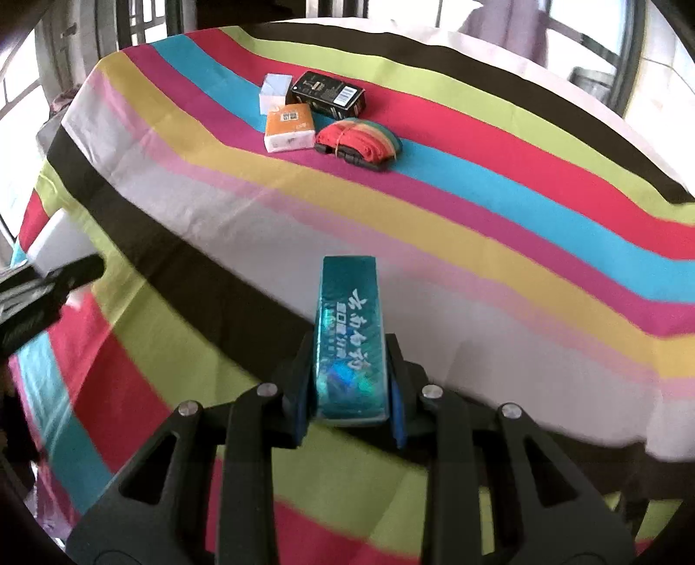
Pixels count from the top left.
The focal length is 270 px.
Let's figure out how wide the shiny teal box at pixel (349, 338) is. In centimetres, please. A rough figure will do. Format: JSON
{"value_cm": 3}

The shiny teal box at pixel (349, 338) and the black box at pixel (329, 92): which of them is farther from the lens? Format: JSON
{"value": "black box"}

So how far away from us is the orange-and-white pack in this picture? In centimetres, please. A rough figure will do. Format: JSON
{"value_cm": 26}

What distance separates the pale blue box at pixel (274, 91) from the shiny teal box at pixel (349, 338)? In centimetres, please. A rough figure will do. Format: JSON
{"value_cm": 32}

Please report the distance between the lens and the pale blue box at pixel (274, 91). In centimetres, please. A rough figure will do. Format: JSON
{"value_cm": 27}

